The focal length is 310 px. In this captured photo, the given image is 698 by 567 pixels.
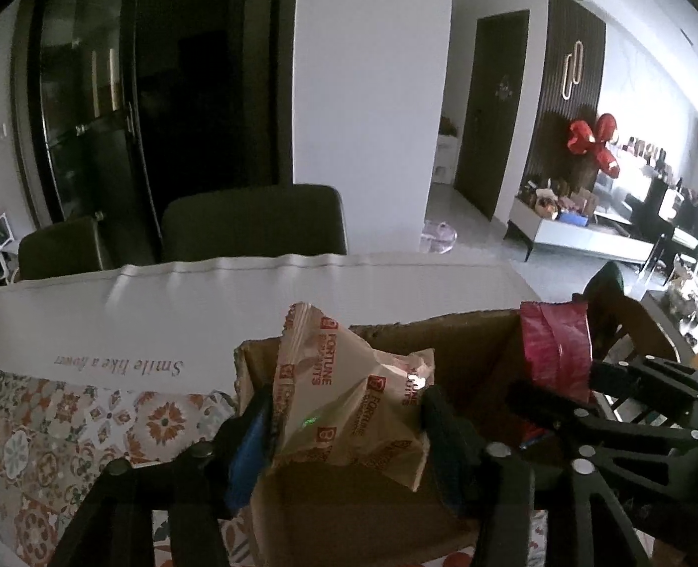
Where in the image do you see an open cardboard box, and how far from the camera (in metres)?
(353, 537), 0.198 metres

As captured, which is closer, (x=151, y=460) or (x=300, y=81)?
(x=151, y=460)

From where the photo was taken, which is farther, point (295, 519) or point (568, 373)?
point (295, 519)

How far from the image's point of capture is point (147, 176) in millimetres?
1170

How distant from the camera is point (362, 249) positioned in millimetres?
1460

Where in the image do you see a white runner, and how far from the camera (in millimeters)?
[254, 293], 463 millimeters

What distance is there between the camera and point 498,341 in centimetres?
24.1

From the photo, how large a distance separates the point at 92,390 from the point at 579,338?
513 millimetres

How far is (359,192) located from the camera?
4.193 ft

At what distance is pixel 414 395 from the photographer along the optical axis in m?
0.106

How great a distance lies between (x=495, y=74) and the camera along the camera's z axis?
2.178m

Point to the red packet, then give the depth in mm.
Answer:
(557,358), 128 mm

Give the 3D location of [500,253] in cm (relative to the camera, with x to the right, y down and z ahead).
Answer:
(114.4, -24.6, 211.7)

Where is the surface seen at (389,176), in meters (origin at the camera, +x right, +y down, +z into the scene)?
(0.172, -0.458, 1.251)

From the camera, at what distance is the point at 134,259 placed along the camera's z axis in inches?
55.88

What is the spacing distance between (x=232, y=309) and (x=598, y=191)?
296.4 cm

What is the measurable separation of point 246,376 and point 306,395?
0.086 meters

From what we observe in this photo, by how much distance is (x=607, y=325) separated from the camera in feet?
1.543

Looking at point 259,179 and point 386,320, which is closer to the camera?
point 386,320

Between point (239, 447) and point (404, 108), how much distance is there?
1274mm

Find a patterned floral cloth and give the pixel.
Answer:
(55, 423)
